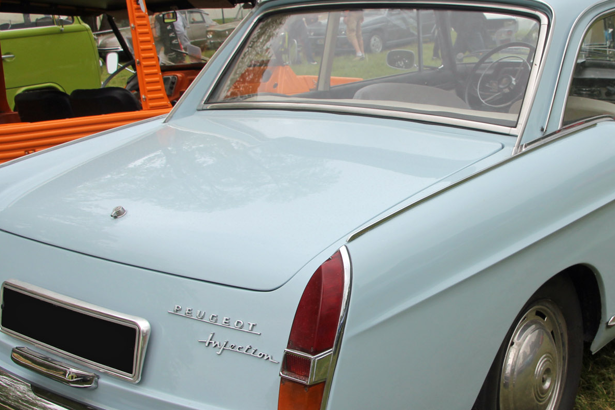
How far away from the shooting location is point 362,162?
7.83 ft

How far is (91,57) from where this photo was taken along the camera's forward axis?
353 inches

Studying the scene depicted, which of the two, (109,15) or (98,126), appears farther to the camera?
(109,15)

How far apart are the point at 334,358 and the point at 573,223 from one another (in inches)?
40.8

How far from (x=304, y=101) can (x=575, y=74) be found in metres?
1.03

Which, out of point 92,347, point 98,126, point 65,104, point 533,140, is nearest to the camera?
point 92,347

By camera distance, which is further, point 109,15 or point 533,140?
point 109,15

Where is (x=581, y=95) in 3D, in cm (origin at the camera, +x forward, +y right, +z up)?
(277, 98, 39)

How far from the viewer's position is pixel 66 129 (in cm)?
443

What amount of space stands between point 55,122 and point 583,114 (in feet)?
9.33

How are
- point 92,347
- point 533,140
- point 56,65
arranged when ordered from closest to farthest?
point 92,347
point 533,140
point 56,65

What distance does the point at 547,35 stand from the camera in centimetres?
267

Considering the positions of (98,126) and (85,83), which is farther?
(85,83)

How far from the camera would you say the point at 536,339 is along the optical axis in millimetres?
2395

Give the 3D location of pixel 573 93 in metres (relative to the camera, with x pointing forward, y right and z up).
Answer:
(2.72, 0.93, 0.39)

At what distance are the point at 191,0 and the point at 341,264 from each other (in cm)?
459

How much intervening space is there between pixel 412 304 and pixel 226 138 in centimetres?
121

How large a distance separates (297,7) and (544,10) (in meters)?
1.10

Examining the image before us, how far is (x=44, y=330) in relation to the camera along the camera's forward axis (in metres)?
2.22

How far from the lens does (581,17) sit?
2771 mm

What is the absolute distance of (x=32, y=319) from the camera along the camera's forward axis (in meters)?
2.25

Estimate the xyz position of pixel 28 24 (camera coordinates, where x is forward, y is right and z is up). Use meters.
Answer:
(8.86, -2.97, 1.93)

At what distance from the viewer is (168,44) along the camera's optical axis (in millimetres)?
9216
